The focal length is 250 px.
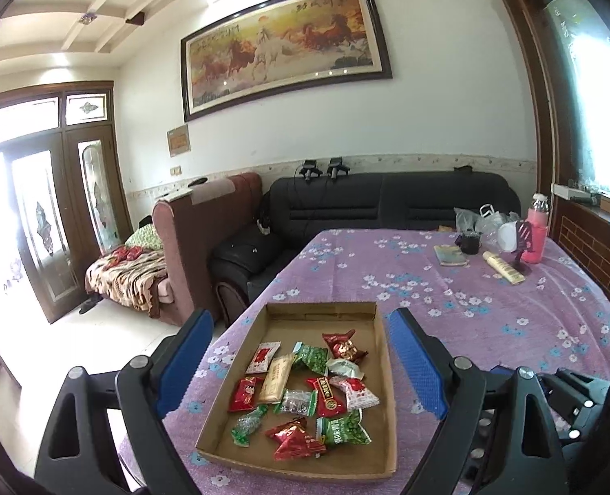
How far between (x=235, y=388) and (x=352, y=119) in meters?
1.77

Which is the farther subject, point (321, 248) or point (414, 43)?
point (414, 43)

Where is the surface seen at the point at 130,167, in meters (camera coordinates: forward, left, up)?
(2.408, 2.124, 0.973)

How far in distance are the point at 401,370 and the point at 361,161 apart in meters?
1.62

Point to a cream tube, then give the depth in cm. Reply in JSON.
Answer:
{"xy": [502, 267], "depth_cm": 46.2}

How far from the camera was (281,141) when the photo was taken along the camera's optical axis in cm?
182.3

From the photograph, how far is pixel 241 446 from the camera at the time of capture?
0.692ft

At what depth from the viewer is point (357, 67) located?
1.42 metres

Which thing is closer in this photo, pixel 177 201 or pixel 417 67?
pixel 177 201

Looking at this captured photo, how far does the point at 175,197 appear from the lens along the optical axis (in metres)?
1.16

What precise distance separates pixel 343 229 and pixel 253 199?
114.8 cm

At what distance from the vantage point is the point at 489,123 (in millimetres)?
1267

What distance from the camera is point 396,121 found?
1.51m

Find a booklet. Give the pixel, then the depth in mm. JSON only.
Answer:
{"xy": [451, 257], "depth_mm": 578}

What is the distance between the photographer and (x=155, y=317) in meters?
1.43

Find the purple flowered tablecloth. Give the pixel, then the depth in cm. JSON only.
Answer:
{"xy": [445, 301], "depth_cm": 42.3}

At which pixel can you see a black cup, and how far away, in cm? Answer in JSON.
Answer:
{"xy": [469, 242], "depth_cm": 57.9}

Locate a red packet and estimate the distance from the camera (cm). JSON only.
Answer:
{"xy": [345, 346], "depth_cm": 32.7}

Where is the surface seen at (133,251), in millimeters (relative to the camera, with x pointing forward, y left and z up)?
(1909, 1572, -42)

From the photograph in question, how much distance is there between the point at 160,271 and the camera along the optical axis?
59.65 inches

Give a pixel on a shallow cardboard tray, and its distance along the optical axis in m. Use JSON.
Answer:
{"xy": [388, 383], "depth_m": 0.258}

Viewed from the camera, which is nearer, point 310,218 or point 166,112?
point 310,218

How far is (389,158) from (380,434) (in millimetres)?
1725
